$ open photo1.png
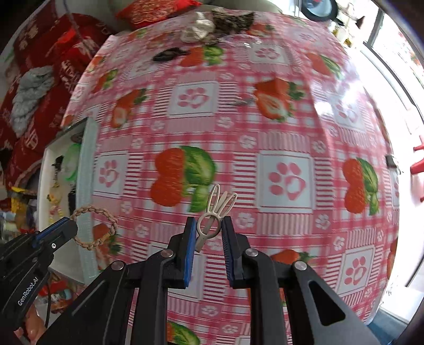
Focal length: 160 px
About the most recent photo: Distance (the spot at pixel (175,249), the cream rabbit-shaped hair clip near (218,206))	0.06 m
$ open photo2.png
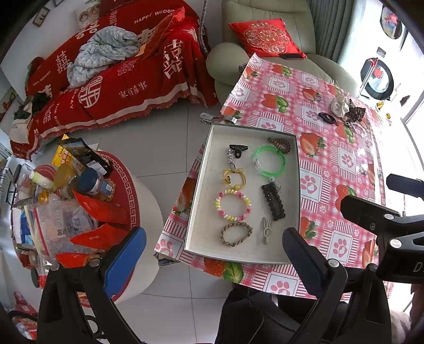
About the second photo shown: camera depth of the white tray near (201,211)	0.33 m
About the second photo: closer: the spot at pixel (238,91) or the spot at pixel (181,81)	the spot at pixel (238,91)
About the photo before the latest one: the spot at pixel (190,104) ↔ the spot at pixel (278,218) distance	0.20 m
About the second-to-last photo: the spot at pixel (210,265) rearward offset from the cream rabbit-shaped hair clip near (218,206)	0.05 m
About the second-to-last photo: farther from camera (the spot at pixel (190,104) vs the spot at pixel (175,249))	the spot at pixel (190,104)
